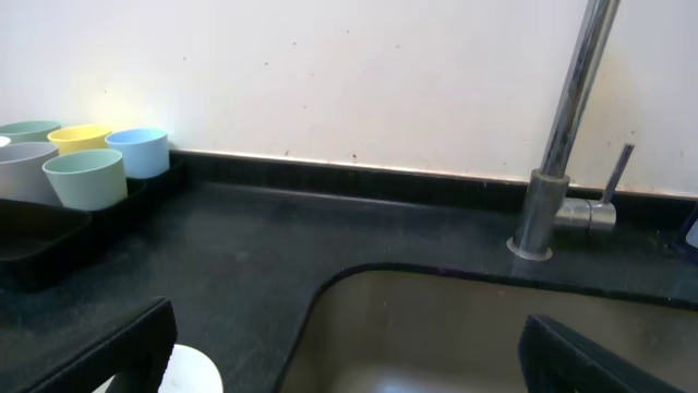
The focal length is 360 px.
Measure the sideways offset of the tap at (551,211) from the jaws. Round it.
Right by 21 cm

Checking: how far is the tap at (551,211) from my camera right now? Round it.
38 cm

What advance is still needed to bring the fingertips level with the green cup at (85,174)? Round it.
28 cm

Is the green cup at (85,174) to the gripper's left or to its right?
Left

